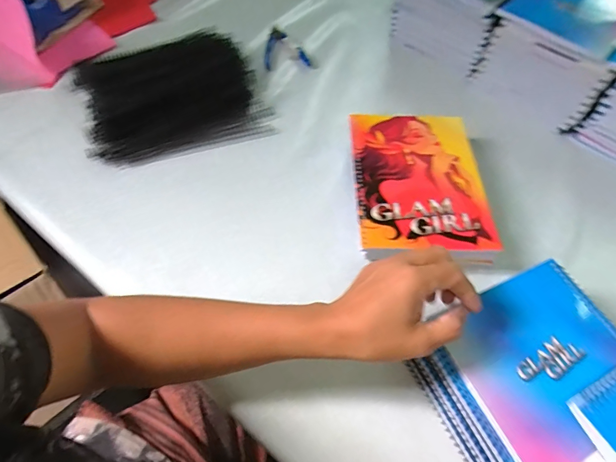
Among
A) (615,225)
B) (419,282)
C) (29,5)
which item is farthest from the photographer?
(29,5)

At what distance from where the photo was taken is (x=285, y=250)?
45.2 cm

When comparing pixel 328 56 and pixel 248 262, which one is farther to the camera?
pixel 328 56

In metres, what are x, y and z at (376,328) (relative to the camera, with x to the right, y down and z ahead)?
(0.050, 0.072, 0.293)

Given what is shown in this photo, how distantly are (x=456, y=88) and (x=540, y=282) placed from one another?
38.3cm

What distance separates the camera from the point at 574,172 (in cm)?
54.3

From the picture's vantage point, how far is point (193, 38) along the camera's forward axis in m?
0.611

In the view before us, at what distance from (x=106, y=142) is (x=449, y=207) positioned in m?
0.429

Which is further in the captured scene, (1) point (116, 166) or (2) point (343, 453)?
(1) point (116, 166)

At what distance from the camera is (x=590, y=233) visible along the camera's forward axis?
48.9 centimetres

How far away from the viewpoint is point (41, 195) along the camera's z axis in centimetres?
49.1

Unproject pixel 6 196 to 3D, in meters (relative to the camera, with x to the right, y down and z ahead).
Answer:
(-0.372, -0.043, 0.492)

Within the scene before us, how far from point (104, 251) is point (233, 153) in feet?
0.650

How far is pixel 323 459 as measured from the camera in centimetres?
34.7

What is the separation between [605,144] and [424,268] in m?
0.426

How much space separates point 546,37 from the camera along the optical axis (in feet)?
1.696

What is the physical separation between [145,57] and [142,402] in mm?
467

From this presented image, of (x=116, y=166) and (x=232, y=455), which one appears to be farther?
(x=116, y=166)

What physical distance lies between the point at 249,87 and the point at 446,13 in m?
0.302

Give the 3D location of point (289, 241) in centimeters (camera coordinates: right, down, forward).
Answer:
(-2.1, 1.2, 45.8)

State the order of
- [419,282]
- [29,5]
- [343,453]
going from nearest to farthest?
1. [419,282]
2. [343,453]
3. [29,5]

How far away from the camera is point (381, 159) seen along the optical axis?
18.43 inches

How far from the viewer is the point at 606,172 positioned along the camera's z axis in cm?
54.4
